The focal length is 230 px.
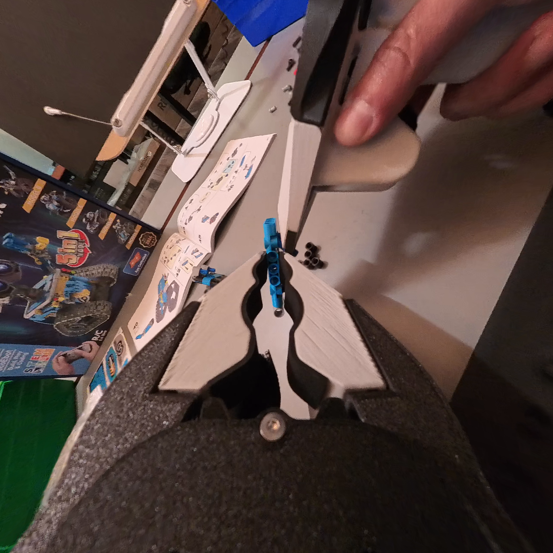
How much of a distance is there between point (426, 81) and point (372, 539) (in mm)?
157

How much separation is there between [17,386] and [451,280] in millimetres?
629

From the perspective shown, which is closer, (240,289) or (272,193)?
(240,289)

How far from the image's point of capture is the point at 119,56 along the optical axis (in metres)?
0.326

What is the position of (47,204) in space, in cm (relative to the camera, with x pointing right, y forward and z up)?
(-32.4, 32.8, 10.1)

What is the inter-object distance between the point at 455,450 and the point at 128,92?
18.99 inches

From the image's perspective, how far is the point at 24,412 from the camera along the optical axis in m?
0.363

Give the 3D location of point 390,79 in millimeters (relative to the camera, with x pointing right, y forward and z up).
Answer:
(42, 85, 72)

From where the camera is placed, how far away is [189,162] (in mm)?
487

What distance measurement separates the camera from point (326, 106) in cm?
9.4

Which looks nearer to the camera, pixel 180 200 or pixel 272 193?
pixel 272 193

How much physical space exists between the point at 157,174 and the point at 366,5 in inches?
150.61

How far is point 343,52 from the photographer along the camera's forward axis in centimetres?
8.6

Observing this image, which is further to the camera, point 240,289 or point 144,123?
point 144,123

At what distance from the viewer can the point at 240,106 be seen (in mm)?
428

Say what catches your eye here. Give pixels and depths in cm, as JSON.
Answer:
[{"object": "blue beam", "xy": [274, 269], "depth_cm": 14.7}, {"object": "grey table", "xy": [374, 227], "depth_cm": 17.8}]

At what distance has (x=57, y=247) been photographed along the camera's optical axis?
1.159 ft

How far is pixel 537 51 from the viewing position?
0.267 feet
